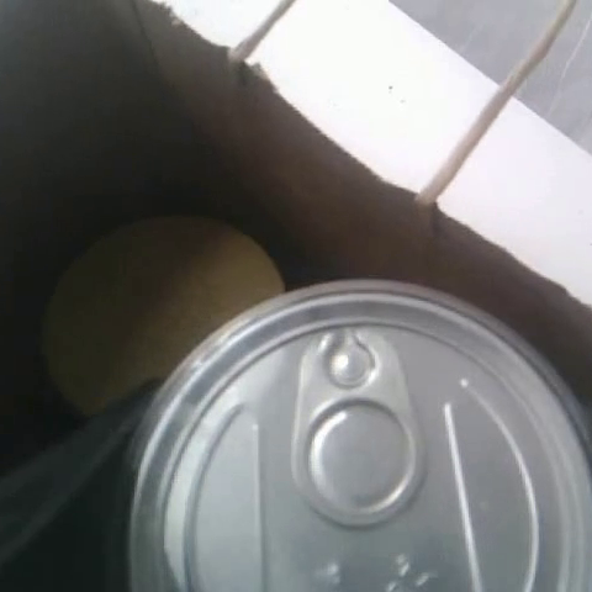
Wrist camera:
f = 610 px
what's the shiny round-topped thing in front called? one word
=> can
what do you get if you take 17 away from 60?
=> Taking 17 away from 60 gives 43.
How far away along the pointing direction is the spot seen at (x=148, y=310) from the gripper fingertips? [mm]
=> 111 millimetres
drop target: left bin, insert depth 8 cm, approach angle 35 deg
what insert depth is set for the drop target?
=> The insert depth is set to 8 cm.
State whether the spot seen at (x=148, y=310) appears left or right of the gripper.
=> Left
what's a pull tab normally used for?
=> opening a container by hand
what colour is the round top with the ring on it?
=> silver grey
